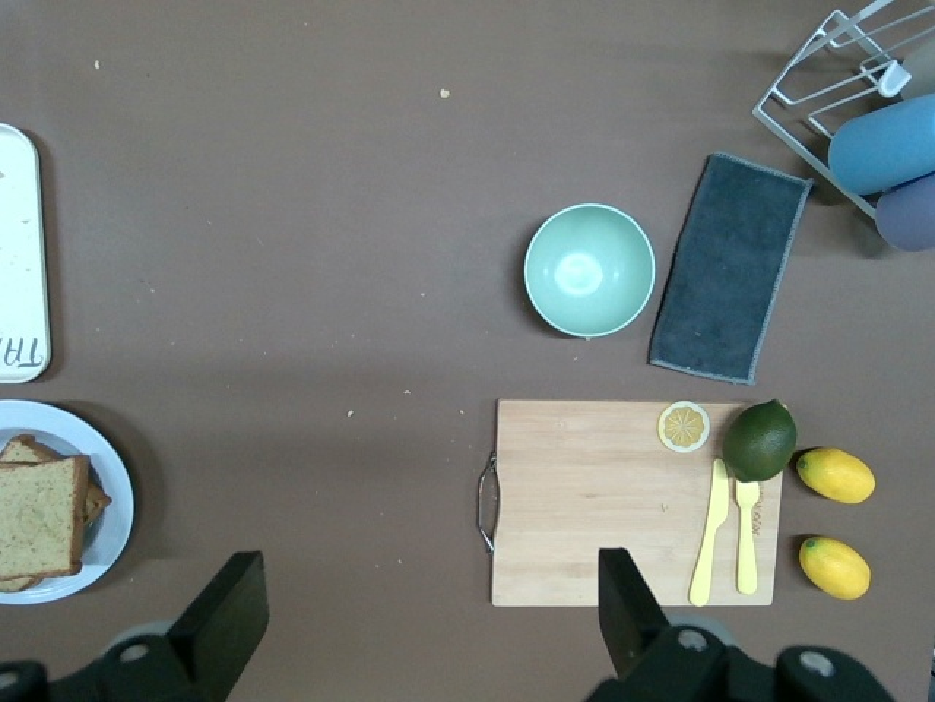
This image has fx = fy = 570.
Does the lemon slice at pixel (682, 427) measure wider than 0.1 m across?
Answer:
no
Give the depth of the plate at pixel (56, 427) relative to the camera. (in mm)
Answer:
582 mm.
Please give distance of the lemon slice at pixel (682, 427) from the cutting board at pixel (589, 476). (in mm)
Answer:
Roughly 117 mm in a straight line.
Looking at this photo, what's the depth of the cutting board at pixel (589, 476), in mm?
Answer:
629 mm from the camera.
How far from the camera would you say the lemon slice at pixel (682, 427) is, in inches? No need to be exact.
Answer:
Approximately 25 in.
